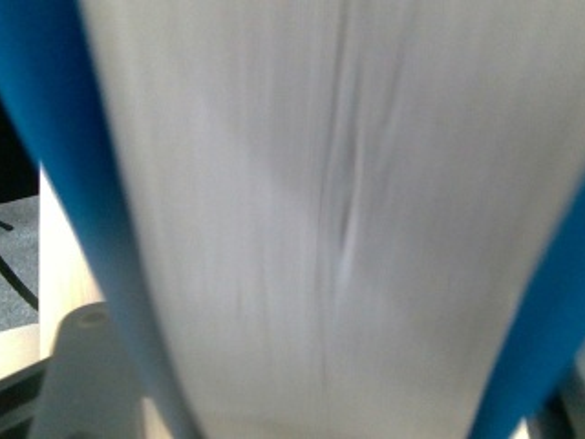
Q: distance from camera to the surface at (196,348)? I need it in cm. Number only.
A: 6.2
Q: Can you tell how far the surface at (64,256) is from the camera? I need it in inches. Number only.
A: 13.5
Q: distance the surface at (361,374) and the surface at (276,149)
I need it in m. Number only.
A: 0.038
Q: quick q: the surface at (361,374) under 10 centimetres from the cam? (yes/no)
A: Yes.
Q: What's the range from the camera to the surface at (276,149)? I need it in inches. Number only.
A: 1.9
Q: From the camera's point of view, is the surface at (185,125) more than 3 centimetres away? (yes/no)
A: Yes.
